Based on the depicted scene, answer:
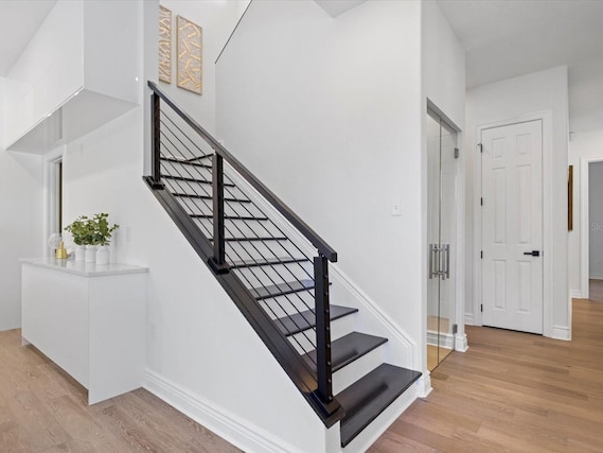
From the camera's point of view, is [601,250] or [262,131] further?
[601,250]

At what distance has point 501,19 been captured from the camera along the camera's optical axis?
10.1ft

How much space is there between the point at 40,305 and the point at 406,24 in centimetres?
379

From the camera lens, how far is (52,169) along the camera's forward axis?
14.9ft

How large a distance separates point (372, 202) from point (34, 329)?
10.7ft

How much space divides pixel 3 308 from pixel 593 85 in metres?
7.63

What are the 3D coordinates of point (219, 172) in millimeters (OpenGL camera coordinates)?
(-481, 317, -2090)

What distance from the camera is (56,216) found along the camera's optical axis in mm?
4552

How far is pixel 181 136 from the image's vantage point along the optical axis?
4230mm

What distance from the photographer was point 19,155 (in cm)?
439

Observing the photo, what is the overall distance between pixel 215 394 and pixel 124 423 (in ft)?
1.95

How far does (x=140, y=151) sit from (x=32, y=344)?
90.2 inches

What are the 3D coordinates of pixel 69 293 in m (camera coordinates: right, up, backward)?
(-1.74, -0.50, -2.63)

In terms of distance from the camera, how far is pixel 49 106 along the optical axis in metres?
2.95

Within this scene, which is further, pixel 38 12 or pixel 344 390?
pixel 38 12

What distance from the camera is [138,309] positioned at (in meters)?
2.61

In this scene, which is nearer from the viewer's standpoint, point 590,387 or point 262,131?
point 590,387

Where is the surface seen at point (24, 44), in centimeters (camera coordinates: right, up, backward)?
(-275, 181, -349)

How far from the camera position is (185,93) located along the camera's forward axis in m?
4.40

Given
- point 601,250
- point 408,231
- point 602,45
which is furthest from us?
point 601,250

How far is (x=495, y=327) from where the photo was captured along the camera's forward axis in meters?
4.27

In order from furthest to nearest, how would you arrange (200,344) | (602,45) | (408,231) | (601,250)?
(601,250)
(602,45)
(408,231)
(200,344)

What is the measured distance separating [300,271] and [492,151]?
9.36 feet
